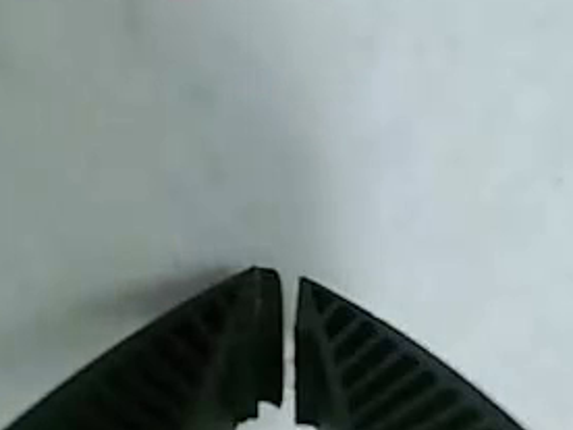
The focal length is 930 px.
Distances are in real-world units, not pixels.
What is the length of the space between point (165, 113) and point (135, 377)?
0.034 metres

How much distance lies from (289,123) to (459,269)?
31mm

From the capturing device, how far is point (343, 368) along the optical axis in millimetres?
108

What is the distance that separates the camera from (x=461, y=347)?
12.9 centimetres

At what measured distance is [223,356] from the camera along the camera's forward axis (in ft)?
0.360

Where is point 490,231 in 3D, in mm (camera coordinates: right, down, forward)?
(28, 2, 126)

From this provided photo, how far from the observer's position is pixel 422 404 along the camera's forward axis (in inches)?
4.00

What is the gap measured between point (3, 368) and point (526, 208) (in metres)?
0.072

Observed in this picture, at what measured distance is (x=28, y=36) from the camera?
11.6cm

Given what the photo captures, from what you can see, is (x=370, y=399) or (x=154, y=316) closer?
(x=370, y=399)

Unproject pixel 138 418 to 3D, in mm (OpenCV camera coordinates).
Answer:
(-15, 21, 100)

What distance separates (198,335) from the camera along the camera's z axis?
0.113 m

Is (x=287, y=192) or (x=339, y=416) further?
(x=287, y=192)

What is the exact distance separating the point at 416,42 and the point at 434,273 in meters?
0.031

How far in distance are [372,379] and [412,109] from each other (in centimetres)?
3.7

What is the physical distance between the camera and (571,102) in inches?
4.84

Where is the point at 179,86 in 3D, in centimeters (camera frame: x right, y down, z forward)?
(-1.4, -1.6, 11.9)

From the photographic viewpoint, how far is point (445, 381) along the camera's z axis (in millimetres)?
105

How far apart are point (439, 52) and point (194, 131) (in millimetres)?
33

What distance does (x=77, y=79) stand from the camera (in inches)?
4.63
